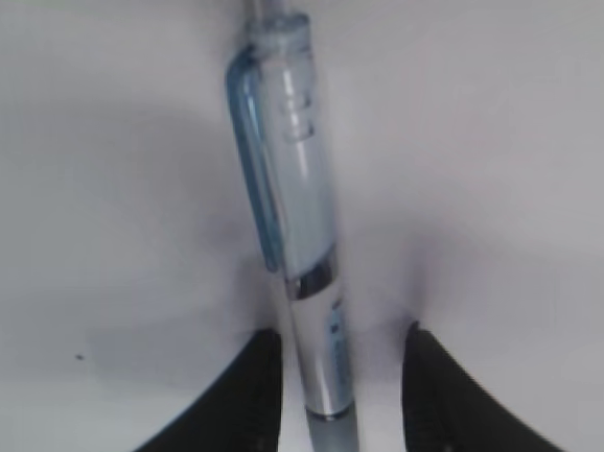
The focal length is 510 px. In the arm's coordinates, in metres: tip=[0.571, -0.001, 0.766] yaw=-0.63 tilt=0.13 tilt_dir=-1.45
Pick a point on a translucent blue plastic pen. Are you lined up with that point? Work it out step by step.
Translucent blue plastic pen: pixel (271, 80)
Going straight down, the gripper lands at: (342, 369)
Offset right in the image ≈ -0.013 m
Offset up in the image ≈ 0.067 m
Image right, in the arm's axes = (cos(yaw), sin(yaw)) = (cos(-0.63), sin(-0.63)) = (0.808, -0.589)
Image up, in the arm's axes = (-sin(yaw), cos(yaw)) = (0.589, 0.808)
Move = offset right × image right + offset up × image up = -0.013 × (0.808, -0.589) + 0.067 × (0.589, 0.808) = (0.029, 0.062) m
Goal = tip + move = (0.571, -0.001) + (0.029, 0.062) = (0.600, 0.061) m
Distance to move = √(0.029² + 0.062²) = 0.068 m
Lined up (within 0.02 m)? 0.068 ≥ 0.02, so no
